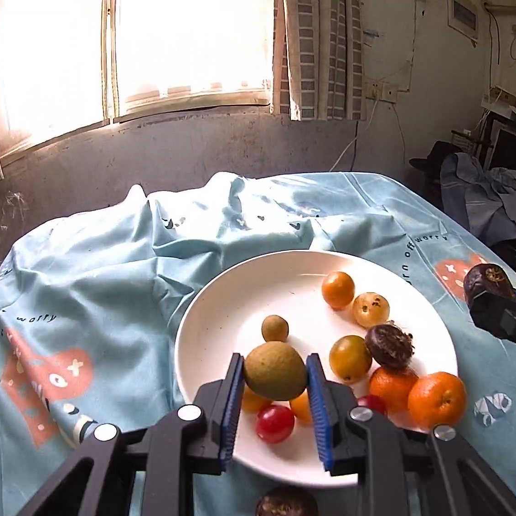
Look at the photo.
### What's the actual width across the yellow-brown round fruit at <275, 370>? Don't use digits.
One inch

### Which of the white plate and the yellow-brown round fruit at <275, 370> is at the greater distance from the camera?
The white plate

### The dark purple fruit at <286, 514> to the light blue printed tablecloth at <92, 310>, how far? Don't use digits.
Ten inches

